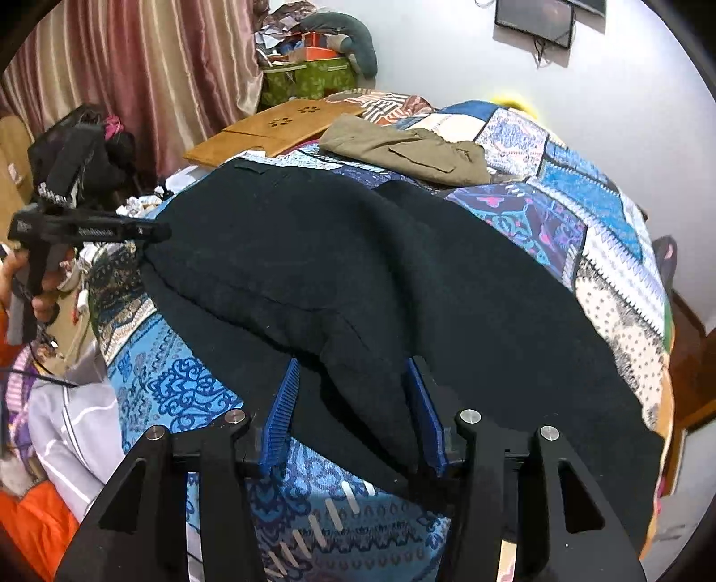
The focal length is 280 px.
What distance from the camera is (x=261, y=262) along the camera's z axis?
0.19 meters

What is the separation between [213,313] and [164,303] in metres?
0.06

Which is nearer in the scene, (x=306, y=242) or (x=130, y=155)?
(x=306, y=242)

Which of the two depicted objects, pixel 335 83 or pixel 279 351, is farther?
pixel 335 83

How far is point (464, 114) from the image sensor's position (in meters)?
0.60

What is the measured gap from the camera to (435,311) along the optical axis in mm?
147

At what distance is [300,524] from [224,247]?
0.20m

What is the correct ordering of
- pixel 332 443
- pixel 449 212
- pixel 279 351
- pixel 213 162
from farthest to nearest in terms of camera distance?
pixel 213 162
pixel 449 212
pixel 279 351
pixel 332 443

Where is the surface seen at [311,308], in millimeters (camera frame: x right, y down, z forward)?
(-20, 6, 150)

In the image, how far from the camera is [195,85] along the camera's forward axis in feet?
3.44

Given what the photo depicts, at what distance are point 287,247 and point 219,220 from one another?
0.09 meters

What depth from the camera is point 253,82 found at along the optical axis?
127.4 centimetres

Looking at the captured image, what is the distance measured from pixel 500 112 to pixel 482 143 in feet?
0.70

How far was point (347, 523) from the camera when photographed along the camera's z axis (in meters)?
0.08

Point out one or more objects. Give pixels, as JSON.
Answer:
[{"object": "curtain", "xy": [156, 80]}]

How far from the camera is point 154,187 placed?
1.19 meters

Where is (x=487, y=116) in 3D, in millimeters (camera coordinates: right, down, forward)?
(382, -502, 577)

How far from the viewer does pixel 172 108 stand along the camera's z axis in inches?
40.18
